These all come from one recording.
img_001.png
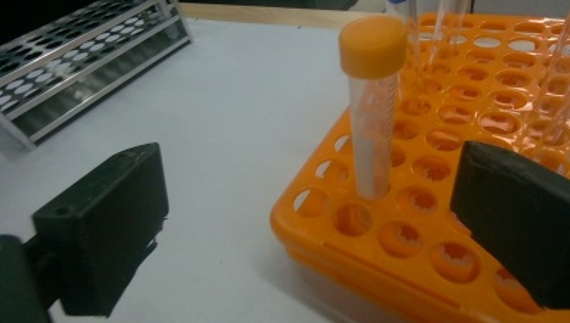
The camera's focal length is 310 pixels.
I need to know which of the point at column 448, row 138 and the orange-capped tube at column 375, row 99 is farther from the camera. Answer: point at column 448, row 138
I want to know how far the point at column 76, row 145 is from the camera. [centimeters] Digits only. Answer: 31.9
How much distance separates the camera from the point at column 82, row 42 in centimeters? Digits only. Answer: 33.5
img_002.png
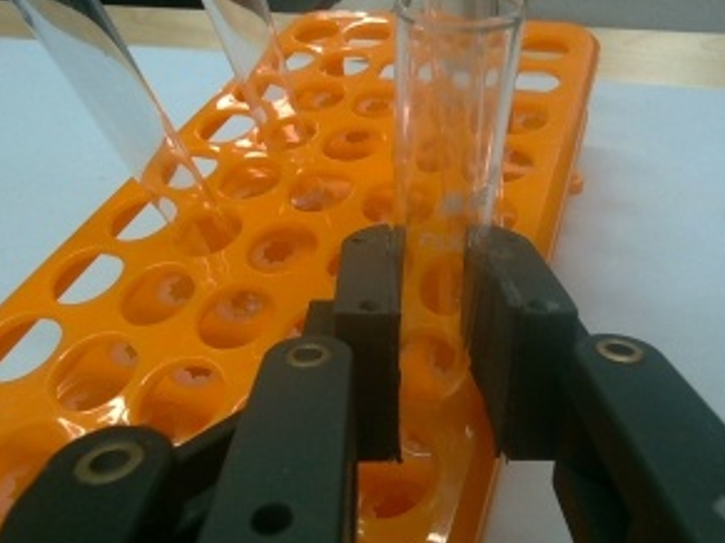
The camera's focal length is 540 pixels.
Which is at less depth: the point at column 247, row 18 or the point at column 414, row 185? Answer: point at column 414, row 185
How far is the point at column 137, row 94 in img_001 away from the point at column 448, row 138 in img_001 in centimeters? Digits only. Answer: 34.1
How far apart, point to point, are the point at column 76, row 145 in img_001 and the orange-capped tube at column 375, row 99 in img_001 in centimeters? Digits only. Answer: 32.4
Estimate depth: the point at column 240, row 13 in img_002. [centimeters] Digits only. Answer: 13.2
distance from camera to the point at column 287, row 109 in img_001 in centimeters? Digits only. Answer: 29.5
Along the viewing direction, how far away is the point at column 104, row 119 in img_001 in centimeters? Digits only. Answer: 34.5
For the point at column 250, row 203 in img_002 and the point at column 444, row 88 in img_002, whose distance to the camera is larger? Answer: point at column 250, row 203 in img_002
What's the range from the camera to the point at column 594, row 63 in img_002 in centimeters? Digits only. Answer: 18.0
